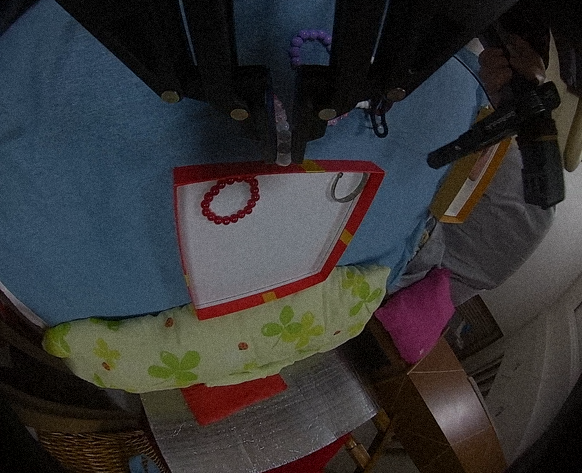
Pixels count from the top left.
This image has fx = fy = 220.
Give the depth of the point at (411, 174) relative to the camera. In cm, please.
38.4
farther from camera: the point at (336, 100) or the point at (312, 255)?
point at (312, 255)
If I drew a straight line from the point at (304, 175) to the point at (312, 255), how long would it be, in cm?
18.5
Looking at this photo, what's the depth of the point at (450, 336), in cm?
294.4
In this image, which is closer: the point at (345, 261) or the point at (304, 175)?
point at (304, 175)
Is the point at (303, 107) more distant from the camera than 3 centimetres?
yes
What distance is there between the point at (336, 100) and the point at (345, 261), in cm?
49.4
